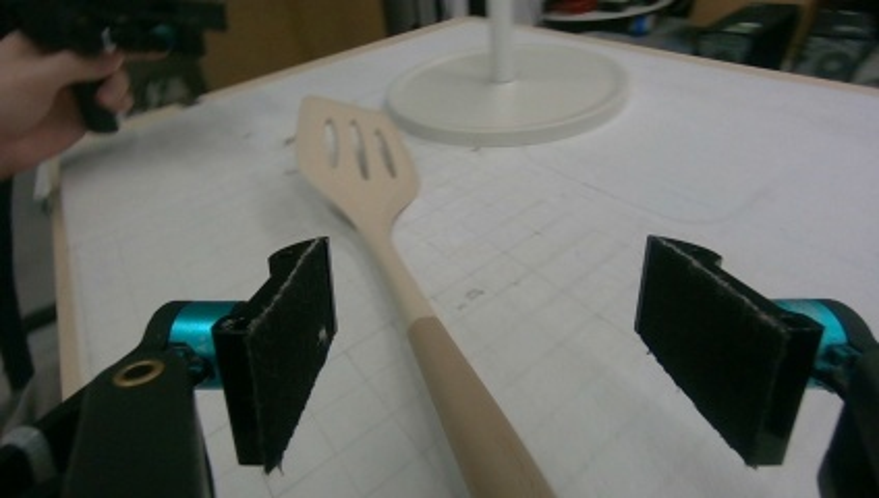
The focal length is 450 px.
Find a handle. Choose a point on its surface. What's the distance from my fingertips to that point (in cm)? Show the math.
Where the fingertips would meet: pixel (475, 274), depth ≈ 11.2 cm
Handle: pixel (496, 461), depth ≈ 14.8 cm
Ahead = object depth - fingertip depth = 14.8 - 11.2 = 3.6 cm
Right of the fingertips ≈ 1.0 cm
Down from the fingertips ≈ 6.4 cm
Straight-line distance = sqrt(ahead^2 + right^2 + down^2) = sqrt(3.6^2 + 1.0^2 + 6.4^2) = 7.4 cm
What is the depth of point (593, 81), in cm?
37.2
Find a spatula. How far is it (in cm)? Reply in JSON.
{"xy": [367, 156], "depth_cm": 30.1}
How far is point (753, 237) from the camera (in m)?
0.224
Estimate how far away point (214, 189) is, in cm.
32.7
